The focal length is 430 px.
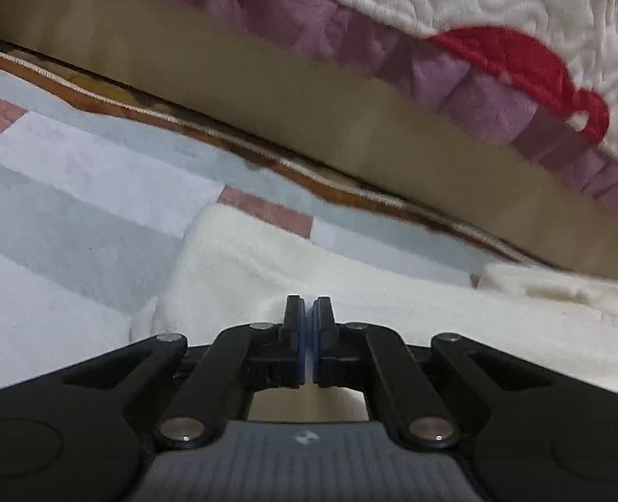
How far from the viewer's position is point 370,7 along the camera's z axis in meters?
0.25

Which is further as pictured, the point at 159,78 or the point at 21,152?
the point at 159,78

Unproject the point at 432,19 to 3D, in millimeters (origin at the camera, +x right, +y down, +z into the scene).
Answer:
(88, -160, 258)

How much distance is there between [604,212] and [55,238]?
44.9cm

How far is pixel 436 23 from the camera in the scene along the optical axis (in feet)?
0.85

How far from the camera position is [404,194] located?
36.7 cm

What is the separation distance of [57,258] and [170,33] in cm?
20.5

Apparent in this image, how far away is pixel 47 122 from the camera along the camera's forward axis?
0.27 metres

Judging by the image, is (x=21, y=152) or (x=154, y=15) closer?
(x=21, y=152)

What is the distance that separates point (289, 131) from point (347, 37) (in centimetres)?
10.2

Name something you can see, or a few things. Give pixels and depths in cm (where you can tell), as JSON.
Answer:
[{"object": "purple ruffle", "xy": [495, 110], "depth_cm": 27.3}, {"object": "cream fleece garment", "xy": [277, 264]}]

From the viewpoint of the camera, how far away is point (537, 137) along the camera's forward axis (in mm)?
296

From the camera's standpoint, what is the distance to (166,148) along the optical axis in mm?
298

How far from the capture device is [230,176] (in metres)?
0.31

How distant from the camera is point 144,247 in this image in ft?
0.76

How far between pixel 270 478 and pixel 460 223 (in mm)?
357

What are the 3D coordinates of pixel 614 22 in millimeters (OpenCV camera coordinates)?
(236, -166, 227)

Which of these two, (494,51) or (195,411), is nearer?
(195,411)
